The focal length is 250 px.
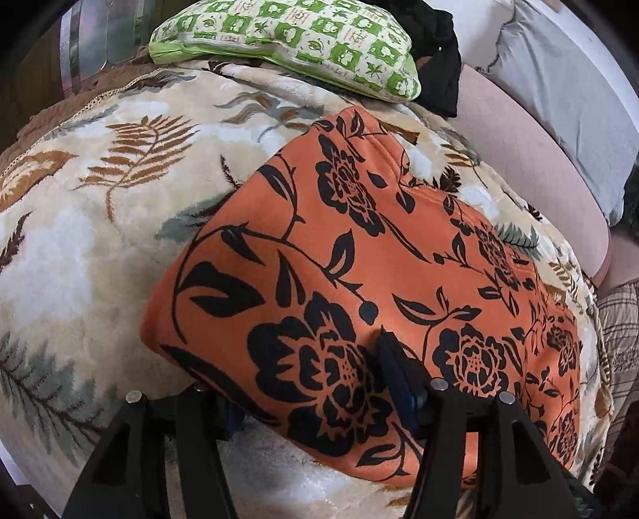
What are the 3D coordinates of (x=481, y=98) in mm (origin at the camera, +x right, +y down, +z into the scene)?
(332, -358, 316)

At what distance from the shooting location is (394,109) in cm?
36.4

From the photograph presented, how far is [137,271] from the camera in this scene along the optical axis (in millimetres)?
114

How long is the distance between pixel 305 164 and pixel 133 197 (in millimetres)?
129

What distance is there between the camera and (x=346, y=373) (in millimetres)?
93

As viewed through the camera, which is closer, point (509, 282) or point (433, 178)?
point (509, 282)

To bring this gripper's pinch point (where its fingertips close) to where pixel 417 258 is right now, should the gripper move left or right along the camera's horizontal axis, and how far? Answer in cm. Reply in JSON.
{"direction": "right", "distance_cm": 6.9}

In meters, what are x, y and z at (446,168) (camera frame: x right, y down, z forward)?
(0.186, -0.154, 0.297)

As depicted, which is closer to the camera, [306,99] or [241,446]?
[241,446]

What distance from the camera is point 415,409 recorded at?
0.07m

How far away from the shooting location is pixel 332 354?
0.09 meters

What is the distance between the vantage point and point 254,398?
0.239ft

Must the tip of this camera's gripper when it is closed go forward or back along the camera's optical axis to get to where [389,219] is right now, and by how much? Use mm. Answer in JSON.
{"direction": "forward", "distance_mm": 45}

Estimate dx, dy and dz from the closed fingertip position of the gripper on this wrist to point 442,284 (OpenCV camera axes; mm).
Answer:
(85, -28, 24)

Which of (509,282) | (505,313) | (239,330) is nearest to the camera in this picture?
(239,330)

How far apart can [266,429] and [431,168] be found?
0.32 m

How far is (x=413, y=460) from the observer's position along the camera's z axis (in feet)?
0.27

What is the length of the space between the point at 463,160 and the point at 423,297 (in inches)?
13.80

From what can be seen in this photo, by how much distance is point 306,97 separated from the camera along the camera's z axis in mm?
264

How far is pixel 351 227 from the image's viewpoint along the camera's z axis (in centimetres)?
14.1

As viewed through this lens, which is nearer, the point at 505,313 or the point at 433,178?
the point at 505,313

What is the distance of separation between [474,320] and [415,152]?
222 mm

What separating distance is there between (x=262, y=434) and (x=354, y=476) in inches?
1.94

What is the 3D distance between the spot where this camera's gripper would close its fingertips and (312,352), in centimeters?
4.2

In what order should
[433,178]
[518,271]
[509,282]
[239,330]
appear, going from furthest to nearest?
[433,178] → [518,271] → [509,282] → [239,330]

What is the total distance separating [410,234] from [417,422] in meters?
0.14

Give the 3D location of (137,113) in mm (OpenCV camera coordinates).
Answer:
(-232, -206, 195)
